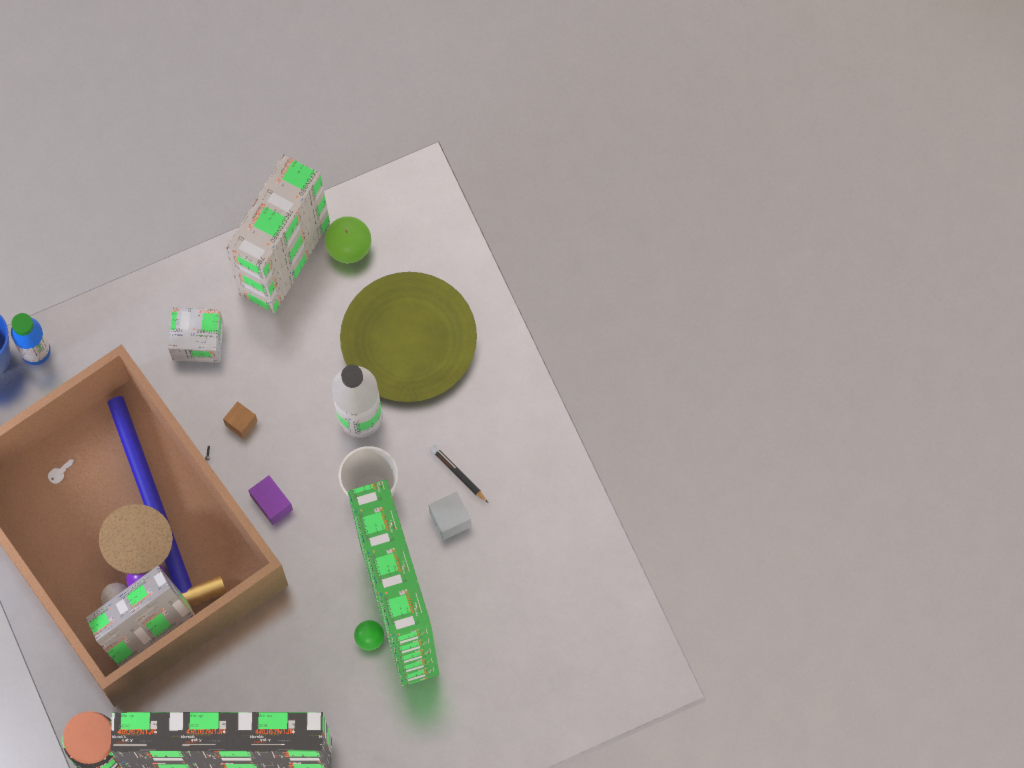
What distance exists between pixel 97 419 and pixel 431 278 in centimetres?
52.6

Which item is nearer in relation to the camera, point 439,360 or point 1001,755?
point 439,360

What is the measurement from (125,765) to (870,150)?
187.0 cm

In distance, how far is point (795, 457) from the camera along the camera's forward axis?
5.582 meters

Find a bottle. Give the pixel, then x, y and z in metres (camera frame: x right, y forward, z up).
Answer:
[30, 339], at (-0.688, 4.768, 0.064)

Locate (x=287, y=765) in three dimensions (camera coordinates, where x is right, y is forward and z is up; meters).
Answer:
(-0.309, 4.596, -0.525)

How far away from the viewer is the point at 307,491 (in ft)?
15.747

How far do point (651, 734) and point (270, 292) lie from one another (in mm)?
1118

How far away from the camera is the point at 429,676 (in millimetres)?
4705

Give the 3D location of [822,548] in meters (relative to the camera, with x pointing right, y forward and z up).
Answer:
(0.515, 5.535, -0.273)

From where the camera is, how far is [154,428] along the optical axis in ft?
15.840

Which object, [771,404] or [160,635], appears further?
[771,404]

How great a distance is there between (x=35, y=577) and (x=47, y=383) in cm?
29.1

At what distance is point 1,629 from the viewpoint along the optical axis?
18.093 feet

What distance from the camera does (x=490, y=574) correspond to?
15.614 feet

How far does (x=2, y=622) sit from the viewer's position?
5.518m

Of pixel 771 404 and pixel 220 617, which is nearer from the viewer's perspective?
pixel 220 617

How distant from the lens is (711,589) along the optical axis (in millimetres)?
5517
